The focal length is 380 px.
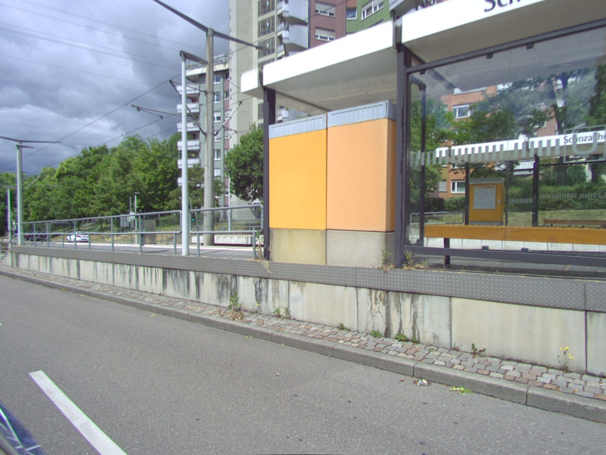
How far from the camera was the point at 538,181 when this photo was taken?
13.0 meters

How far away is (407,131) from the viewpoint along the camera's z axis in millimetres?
4544

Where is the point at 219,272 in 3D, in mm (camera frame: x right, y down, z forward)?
(-1471, 767, 6705)

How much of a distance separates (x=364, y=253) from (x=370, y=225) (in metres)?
0.36

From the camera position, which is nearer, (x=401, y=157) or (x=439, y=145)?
(x=439, y=145)

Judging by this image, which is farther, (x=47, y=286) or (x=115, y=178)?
(x=115, y=178)

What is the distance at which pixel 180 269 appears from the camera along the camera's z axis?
24.5ft

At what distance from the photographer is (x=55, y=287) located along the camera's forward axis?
33.6ft

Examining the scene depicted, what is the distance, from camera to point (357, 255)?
4.83 meters

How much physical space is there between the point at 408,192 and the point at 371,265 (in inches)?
38.8

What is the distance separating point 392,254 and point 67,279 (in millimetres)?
9753

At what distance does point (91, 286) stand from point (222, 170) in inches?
1903

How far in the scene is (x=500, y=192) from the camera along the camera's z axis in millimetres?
13595

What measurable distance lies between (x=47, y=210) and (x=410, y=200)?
3035 inches

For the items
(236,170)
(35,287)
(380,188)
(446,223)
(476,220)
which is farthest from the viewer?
(236,170)

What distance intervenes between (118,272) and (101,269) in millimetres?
927

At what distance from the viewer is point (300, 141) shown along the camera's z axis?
17.7ft

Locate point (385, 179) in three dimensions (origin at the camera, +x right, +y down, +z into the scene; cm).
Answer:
(101, -56, 458)

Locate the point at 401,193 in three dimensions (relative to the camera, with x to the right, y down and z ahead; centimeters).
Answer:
(121, -40, 463)

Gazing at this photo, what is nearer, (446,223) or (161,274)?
(446,223)

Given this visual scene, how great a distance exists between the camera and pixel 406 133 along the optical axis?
14.8 feet

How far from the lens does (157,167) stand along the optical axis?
61416 millimetres

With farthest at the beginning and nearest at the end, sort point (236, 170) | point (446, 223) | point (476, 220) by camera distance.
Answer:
point (236, 170), point (446, 223), point (476, 220)
